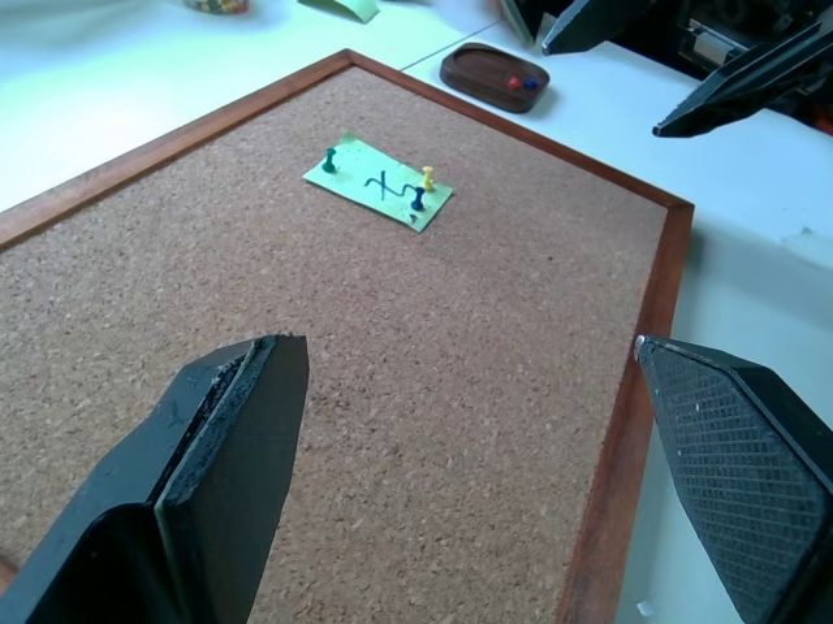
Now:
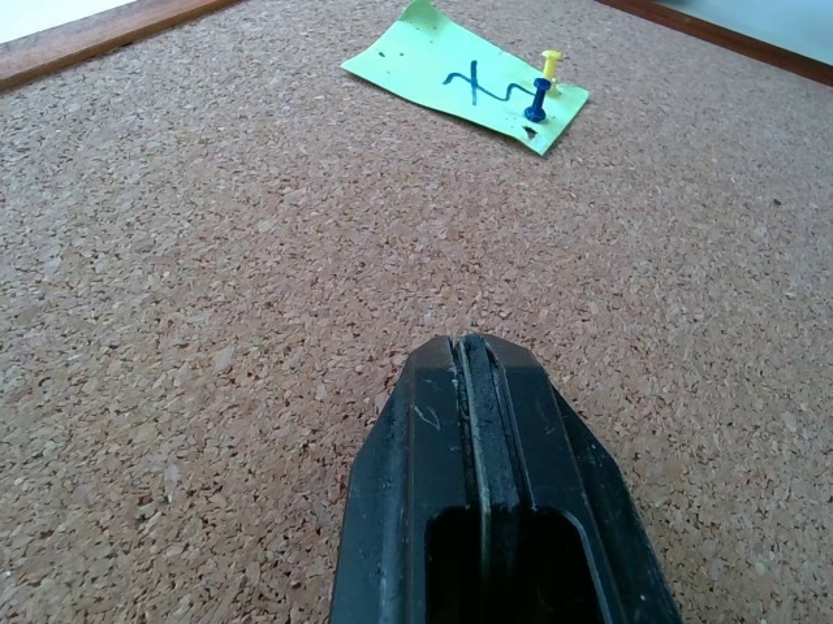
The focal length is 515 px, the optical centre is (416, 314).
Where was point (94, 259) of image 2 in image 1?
[180, 288]
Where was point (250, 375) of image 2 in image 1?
hidden
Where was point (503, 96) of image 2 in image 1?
[400, 193]
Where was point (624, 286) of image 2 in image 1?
[451, 303]
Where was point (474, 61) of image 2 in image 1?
[383, 171]
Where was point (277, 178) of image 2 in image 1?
[269, 245]
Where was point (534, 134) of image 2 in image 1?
[415, 219]
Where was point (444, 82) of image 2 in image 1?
[364, 185]
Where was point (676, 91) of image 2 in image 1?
[509, 187]
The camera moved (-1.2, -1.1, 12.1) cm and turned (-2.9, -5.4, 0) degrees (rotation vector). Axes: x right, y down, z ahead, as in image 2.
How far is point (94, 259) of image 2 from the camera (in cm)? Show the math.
In image 1: (180, 288)
Lens distortion: small
With the camera's turn undone = (180, 288) rotated by (2.9, 5.4, 0) degrees = (236, 263)
Parallax in x = 236 - 94 = 142 px
Pixels from centre = 236 - 416 = -180 px
Depth = (focal length * move right - pixels from centre * move ahead) / parallax = (515 * (-1.2) - (-180) * 12.1) / 142 = (-618 - (-2178)) / 142 = 1560 / 142 = 11.0 cm
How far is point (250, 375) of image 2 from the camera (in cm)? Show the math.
In image 1: hidden, so can't triangulate
Depth by eye ~ 10.0 cm
